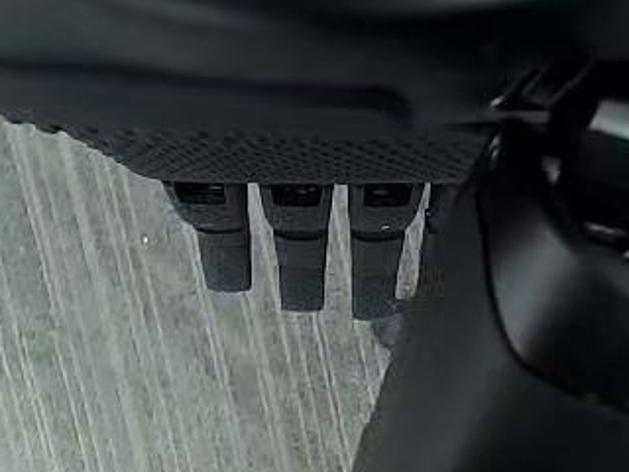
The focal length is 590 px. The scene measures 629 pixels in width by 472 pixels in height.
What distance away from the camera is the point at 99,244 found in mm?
609

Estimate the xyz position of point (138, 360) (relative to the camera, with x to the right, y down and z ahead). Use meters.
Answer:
(-0.178, 0.128, 0.606)

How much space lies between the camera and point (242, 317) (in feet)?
1.936

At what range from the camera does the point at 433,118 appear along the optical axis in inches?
2.55

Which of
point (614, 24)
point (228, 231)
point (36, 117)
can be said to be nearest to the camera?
point (614, 24)

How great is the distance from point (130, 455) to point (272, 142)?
2.006 feet

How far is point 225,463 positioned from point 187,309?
0.530 feet

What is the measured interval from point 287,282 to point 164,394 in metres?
0.465

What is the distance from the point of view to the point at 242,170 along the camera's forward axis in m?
0.093

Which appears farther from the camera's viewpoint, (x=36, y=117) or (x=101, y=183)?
(x=101, y=183)

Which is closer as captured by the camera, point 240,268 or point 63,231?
point 240,268

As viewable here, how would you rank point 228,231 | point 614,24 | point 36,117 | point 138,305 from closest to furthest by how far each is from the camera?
point 614,24 → point 36,117 → point 228,231 → point 138,305

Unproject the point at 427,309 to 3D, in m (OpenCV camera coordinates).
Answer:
(0.013, 0.009, 0.067)

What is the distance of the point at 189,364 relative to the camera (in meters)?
0.599

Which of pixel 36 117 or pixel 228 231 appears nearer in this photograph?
pixel 36 117

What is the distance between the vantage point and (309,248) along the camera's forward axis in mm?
171

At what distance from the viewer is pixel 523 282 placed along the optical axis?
56 mm

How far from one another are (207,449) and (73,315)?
0.630ft

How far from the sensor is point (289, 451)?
587 mm

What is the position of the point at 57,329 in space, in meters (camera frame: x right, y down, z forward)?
(-0.261, 0.097, 0.618)

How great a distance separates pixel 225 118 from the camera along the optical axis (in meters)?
0.067

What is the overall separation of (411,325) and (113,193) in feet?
1.888

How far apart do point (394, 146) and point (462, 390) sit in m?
0.032
